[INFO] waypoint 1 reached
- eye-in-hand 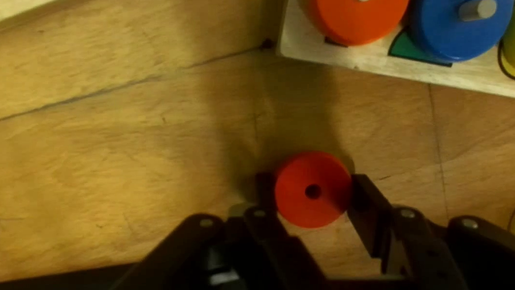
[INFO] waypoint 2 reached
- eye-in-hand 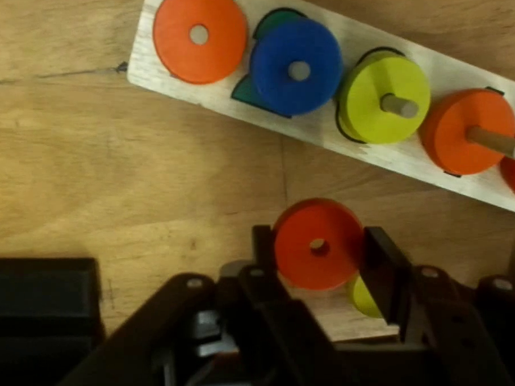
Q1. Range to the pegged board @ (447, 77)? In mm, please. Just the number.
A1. 184

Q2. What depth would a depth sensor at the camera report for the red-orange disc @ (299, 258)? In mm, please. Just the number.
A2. 161

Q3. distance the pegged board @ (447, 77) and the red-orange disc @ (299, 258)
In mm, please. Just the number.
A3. 103

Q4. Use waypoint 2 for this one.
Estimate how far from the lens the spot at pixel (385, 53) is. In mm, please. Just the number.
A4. 177

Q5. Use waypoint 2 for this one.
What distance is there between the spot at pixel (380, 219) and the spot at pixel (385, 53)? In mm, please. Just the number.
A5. 82

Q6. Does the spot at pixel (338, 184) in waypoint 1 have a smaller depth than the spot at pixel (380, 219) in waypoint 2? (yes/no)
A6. Yes.

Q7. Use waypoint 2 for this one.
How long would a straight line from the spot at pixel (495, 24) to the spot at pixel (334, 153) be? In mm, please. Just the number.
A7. 89

